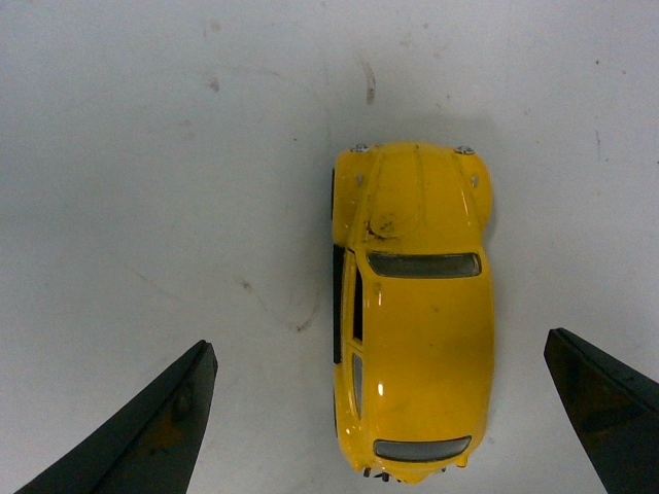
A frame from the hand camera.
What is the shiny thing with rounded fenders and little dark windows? A toy car.
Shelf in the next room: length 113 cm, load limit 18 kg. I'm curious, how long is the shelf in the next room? The shelf in the next room is 113 cm long.
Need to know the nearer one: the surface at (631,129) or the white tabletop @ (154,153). The white tabletop @ (154,153).
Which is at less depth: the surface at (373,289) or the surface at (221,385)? The surface at (373,289).
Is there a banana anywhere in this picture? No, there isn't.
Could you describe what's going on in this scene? A yellow toy car sits on a pale, slightly scuffed surface, seen from above. Two dark gripper fingers reach in from the lower left and lower right, on either side of the car.
